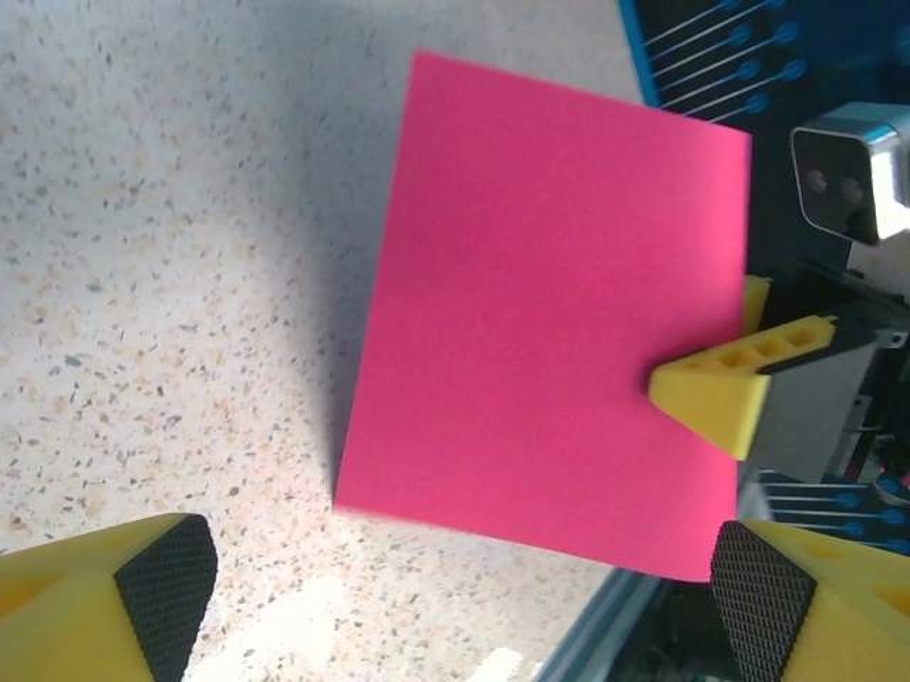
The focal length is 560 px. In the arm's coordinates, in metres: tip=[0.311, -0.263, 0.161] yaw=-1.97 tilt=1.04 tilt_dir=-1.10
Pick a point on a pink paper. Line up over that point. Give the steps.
Pink paper: pixel (563, 247)
Going straight down, the gripper lands at: (145, 508)
Error right in the image ≈ 0.088 m
Error up in the image ≈ 0.092 m
Image right, in the arm's axes = (cos(yaw), sin(yaw)) = (cos(-1.97), sin(-1.97)) = (-0.389, -0.921)
Image up, in the arm's axes = (-sin(yaw), cos(yaw)) = (0.921, -0.389)
Move = error right × image right + error up × image up = 0.088 × (-0.389, -0.921) + 0.092 × (0.921, -0.389) = (0.051, -0.117) m
Goal = tip + move = (0.311, -0.263) + (0.051, -0.117) = (0.362, -0.380) m
Distance to move = √(0.051² + (-0.117)²) = 0.128 m
Lined up before moving (within 0.02 m)? 0.128 ≥ 0.02, so no
